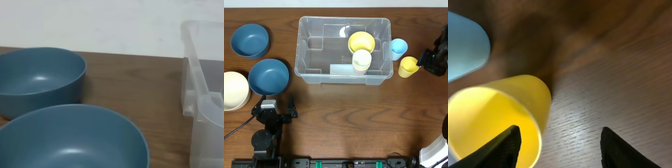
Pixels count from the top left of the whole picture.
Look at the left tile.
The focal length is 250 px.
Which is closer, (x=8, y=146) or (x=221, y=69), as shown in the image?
(x=8, y=146)

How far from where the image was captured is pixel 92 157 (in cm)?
31.6

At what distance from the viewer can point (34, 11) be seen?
60.0cm

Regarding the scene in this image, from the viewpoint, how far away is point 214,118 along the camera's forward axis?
0.595ft

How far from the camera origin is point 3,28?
63.4 cm

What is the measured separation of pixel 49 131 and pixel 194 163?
180mm

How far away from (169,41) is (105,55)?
0.16 m

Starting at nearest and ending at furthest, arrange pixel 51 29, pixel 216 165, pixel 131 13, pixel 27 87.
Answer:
pixel 216 165, pixel 27 87, pixel 131 13, pixel 51 29

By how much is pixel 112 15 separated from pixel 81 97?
0.23 m

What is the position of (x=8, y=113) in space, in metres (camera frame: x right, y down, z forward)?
(-0.145, 0.043, 0.367)

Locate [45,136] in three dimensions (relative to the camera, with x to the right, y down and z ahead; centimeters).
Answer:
(-8.1, 6.6, 31.5)

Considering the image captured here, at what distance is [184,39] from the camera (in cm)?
32.6

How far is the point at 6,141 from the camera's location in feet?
0.92

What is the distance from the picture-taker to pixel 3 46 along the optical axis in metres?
0.66

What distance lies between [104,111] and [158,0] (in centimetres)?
33.9

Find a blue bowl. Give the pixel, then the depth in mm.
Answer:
(57, 162), 314 mm

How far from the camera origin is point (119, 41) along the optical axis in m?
0.60

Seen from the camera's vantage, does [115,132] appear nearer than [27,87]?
Yes
